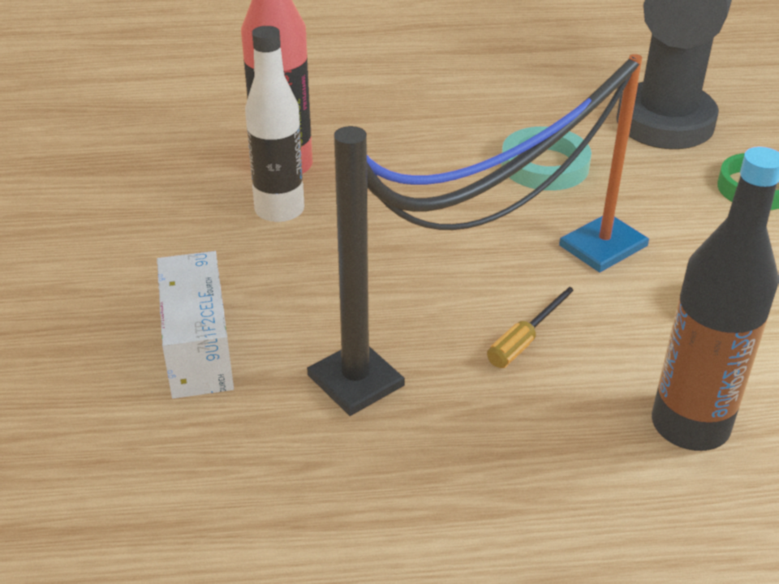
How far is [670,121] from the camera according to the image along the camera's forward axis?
137.1 centimetres

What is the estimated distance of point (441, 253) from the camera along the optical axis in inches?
47.82

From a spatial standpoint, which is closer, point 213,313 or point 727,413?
point 727,413

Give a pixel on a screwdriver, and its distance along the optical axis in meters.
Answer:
[520, 335], 1.073 meters

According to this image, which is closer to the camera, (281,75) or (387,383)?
(387,383)

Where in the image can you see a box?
[193, 325]

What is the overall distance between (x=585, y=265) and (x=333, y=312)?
0.29m

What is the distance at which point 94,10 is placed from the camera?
1.69 metres

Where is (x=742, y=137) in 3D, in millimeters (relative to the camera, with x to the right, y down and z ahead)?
(470, -206, 1408)

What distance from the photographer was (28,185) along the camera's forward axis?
1315mm

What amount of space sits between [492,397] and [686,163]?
503 millimetres

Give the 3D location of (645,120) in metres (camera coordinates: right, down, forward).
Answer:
(0.333, -0.223, 1.373)

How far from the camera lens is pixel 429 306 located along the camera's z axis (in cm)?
114.4

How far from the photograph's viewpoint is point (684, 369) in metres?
0.94

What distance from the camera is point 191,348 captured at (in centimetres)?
100.0

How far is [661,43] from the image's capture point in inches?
52.30

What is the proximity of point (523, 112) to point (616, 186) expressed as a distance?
1.071 feet

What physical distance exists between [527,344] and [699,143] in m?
0.48

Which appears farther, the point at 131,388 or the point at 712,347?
the point at 131,388
